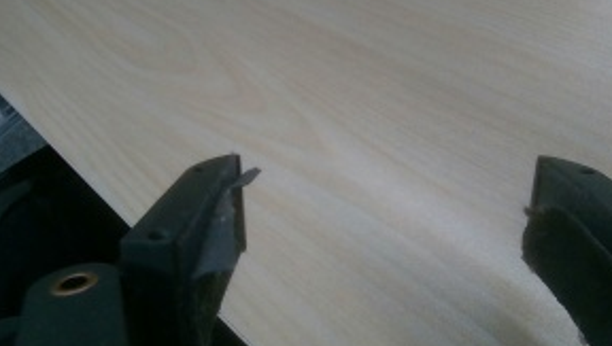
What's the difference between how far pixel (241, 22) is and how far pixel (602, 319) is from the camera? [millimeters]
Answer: 140 mm
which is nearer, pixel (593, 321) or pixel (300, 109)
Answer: pixel (593, 321)
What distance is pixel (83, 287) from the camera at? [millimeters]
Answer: 67 mm
